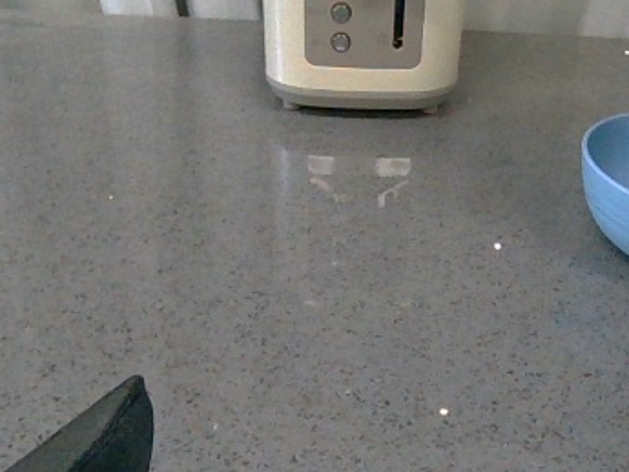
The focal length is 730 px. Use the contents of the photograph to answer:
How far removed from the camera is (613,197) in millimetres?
364

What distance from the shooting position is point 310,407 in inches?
12.24

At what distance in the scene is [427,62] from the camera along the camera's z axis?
21.18 inches

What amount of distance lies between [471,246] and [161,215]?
0.187m

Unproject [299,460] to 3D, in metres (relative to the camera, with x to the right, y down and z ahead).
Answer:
(-0.005, 0.088, 0.287)

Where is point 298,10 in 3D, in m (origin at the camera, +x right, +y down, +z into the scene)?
(-0.011, -0.161, 0.524)

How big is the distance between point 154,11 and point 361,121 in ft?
1.144

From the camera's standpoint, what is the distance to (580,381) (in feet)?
1.049

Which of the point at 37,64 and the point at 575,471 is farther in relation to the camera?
the point at 37,64

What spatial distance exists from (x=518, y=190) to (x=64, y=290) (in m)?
0.282

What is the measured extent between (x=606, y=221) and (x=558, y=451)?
0.146m

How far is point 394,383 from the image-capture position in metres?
0.323

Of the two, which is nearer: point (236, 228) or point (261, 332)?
point (261, 332)

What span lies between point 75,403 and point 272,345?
0.292 ft

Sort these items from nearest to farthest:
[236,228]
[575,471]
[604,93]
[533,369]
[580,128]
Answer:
[575,471] → [533,369] → [236,228] → [580,128] → [604,93]

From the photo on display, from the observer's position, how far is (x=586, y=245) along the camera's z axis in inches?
16.30

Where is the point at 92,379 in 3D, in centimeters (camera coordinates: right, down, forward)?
(-9.7, 6.4, 32.9)

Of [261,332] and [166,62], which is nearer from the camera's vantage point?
[261,332]

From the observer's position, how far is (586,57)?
71.7cm

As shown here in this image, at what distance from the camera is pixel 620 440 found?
0.290m

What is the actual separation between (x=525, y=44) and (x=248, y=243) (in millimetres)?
464

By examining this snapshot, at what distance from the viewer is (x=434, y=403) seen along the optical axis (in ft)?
1.021

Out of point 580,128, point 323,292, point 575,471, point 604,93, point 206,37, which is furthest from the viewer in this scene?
point 206,37
